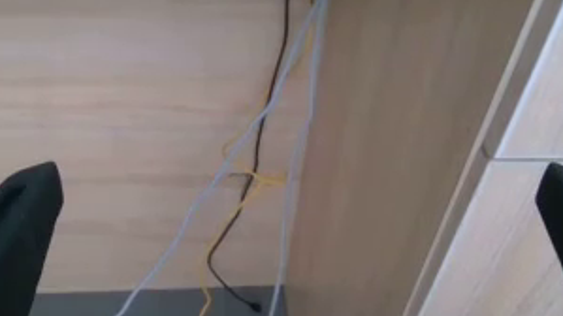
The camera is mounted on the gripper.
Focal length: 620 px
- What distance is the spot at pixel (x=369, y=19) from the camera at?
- From the viewpoint of this photo, the spot at pixel (x=369, y=19) is 66.6cm away.
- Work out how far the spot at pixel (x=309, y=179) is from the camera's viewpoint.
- The spot at pixel (x=309, y=179) has a depth from the camera of 100.3cm.
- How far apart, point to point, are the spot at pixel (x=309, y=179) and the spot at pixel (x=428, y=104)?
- The spot at pixel (x=309, y=179) and the spot at pixel (x=428, y=104) are 51.2cm apart.
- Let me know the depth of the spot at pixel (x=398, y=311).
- The spot at pixel (x=398, y=311) appears at a camera distance of 56.8cm.
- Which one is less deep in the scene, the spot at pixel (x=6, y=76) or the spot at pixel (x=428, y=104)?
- Between the spot at pixel (x=6, y=76) and the spot at pixel (x=428, y=104), the one that comes first in depth is the spot at pixel (x=428, y=104).
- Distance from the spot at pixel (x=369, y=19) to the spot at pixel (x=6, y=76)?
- Between the spot at pixel (x=6, y=76) and the spot at pixel (x=369, y=19), the distance is 55.9cm.
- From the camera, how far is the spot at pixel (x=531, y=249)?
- The camera sees the spot at pixel (x=531, y=249) at a depth of 48.4cm.
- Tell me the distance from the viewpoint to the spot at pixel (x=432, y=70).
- The image puts the spot at pixel (x=432, y=70) at a depth of 49.3cm.
